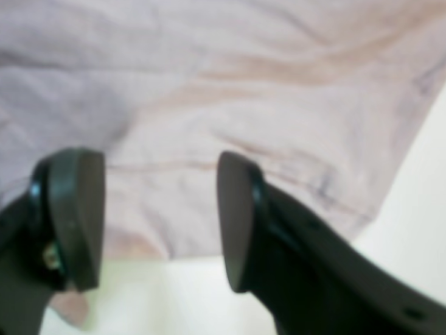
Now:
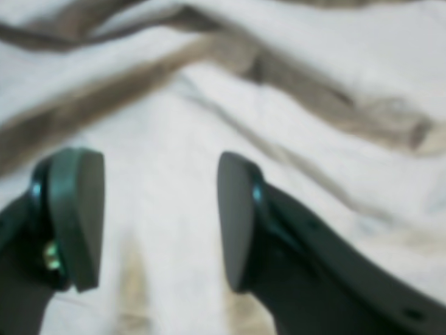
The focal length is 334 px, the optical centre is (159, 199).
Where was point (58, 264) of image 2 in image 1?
on the gripper
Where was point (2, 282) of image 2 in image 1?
on the gripper
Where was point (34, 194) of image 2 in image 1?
on the gripper
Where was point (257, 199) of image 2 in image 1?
on the gripper
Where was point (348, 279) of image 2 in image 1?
on the gripper
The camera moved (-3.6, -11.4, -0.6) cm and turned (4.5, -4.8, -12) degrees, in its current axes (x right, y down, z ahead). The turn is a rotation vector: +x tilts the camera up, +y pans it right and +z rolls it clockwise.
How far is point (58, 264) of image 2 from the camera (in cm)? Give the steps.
Match in image 1: it moves with the camera, so can't triangulate
Depth ≈ 8.8 cm
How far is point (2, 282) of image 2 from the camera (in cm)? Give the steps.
Match in image 1: it moves with the camera, so can't triangulate
Depth ≈ 7.1 cm
